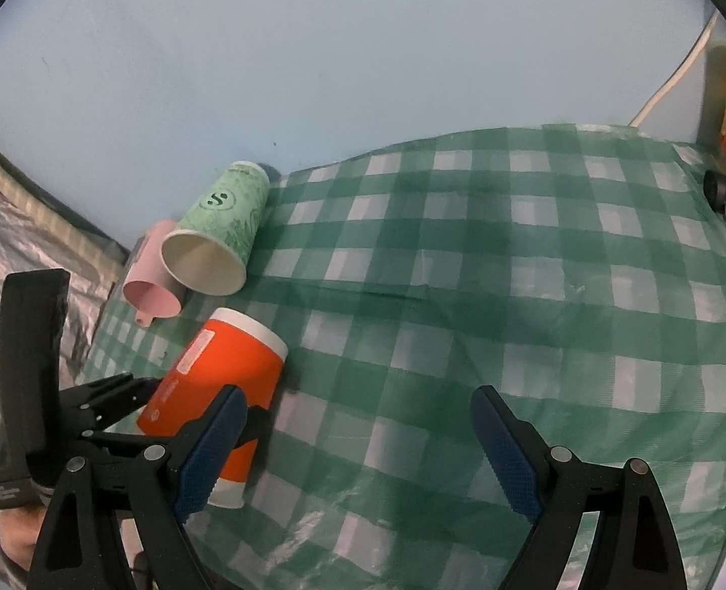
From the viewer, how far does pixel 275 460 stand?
0.178 metres

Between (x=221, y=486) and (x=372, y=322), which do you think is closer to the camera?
(x=221, y=486)

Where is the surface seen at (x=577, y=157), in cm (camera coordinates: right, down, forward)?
(18.4, -12.1, 20.1)

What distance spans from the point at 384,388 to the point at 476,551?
0.110 meters

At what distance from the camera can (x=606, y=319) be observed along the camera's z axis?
0.140 meters

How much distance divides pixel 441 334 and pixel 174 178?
423 mm

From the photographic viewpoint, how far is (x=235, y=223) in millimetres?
250

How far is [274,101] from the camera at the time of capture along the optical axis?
26.2cm

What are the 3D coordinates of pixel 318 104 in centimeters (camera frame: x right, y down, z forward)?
(-4.3, -18.8, 26.2)

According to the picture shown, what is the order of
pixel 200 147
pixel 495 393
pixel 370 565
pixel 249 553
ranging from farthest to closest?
pixel 200 147 → pixel 249 553 → pixel 370 565 → pixel 495 393

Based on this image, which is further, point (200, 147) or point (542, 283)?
point (200, 147)

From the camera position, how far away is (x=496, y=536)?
0.110m

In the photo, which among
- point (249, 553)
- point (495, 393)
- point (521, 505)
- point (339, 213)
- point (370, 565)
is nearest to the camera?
point (521, 505)

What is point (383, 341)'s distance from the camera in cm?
19.3

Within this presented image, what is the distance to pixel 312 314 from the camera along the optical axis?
0.227 m

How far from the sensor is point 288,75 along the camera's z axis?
0.763 ft

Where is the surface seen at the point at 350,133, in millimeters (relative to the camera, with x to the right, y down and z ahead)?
(-12, -167, 291)

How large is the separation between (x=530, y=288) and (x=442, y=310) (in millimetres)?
57

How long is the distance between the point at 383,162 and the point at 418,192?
66 millimetres

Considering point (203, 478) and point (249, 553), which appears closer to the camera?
point (203, 478)

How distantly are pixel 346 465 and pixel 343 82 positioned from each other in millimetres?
304

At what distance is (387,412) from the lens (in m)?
0.169

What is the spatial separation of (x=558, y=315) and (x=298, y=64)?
0.288m
